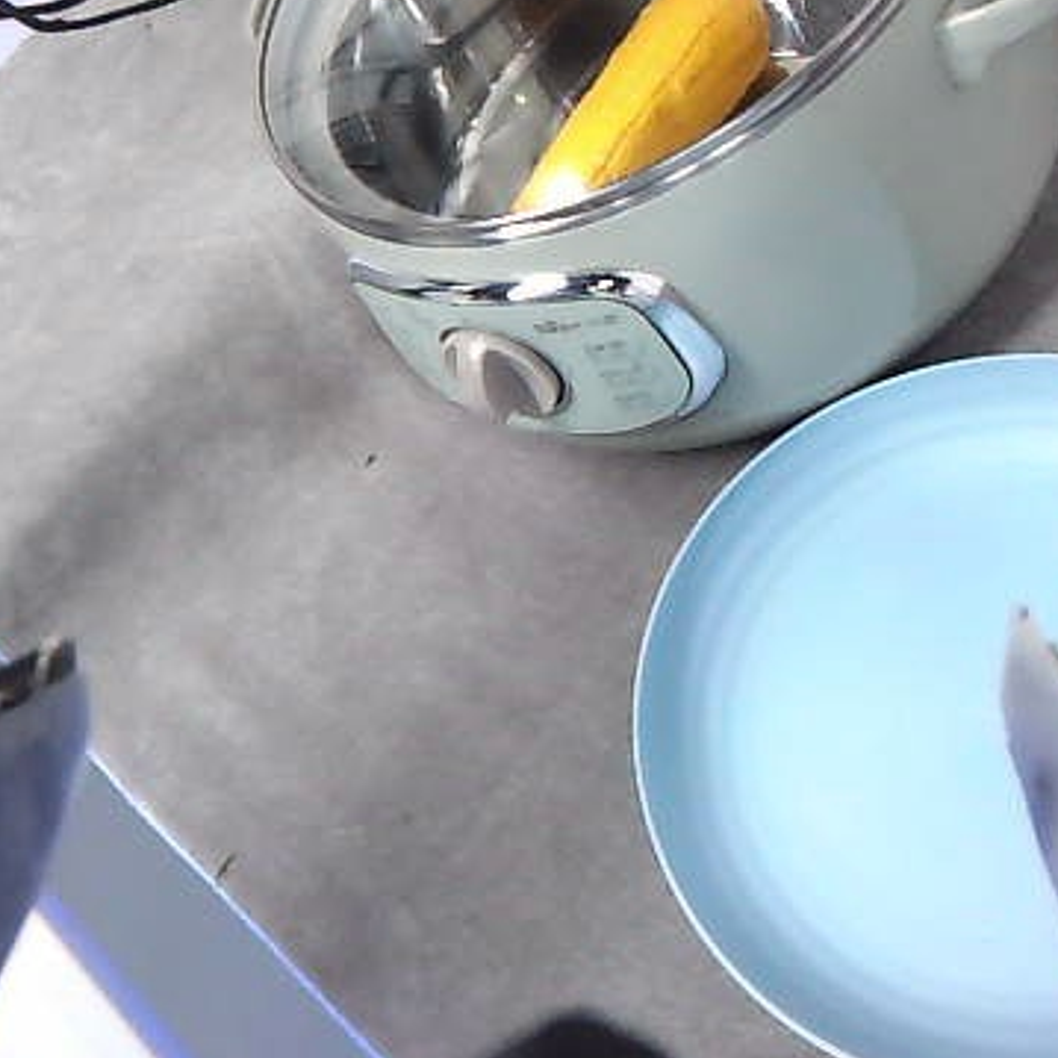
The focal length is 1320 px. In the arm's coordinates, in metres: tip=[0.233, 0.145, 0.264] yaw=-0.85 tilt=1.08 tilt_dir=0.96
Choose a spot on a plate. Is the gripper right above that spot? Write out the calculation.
Plate: at (888, 691)
Where the gripper would land: below the image
Offset right in the image ≈ -0.002 m
Offset up in the image ≈ 0.112 m
Image right, in the arm's axes = (cos(yaw), sin(yaw)) = (cos(-0.85), sin(-0.85)) = (0.660, -0.751)
Image up, in the arm's axes = (-sin(yaw), cos(yaw)) = (0.751, 0.660)
Move = offset right × image right + offset up × image up = -0.002 × (0.660, -0.751) + 0.112 × (0.751, 0.660) = (0.083, 0.075) m
Target = tip + move = (0.233, 0.145) + (0.083, 0.075) = (0.316, 0.220) m
Length of the move = √(0.083² + 0.075²) = 0.112 m
Lined up (within 0.02 m)? 0.112 ≥ 0.02, so no
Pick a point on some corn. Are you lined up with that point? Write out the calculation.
Corn: at (658, 83)
Where the gripper would land: below the image
Offset right in the image ≈ -0.031 m
Offset up in the image ≈ 0.292 m
Image right, in the arm's axes = (cos(yaw), sin(yaw)) = (cos(-0.85), sin(-0.85)) = (0.660, -0.751)
Image up, in the arm's axes = (-sin(yaw), cos(yaw)) = (0.751, 0.660)
Move = offset right × image right + offset up × image up = -0.031 × (0.660, -0.751) + 0.292 × (0.751, 0.660) = (0.199, 0.216) m
Target = tip + move = (0.233, 0.145) + (0.199, 0.216) = (0.432, 0.361) m
Length of the move = √(0.199² + 0.216²) = 0.294 m
Lined up (within 0.02 m)? 0.294 ≥ 0.02, so no
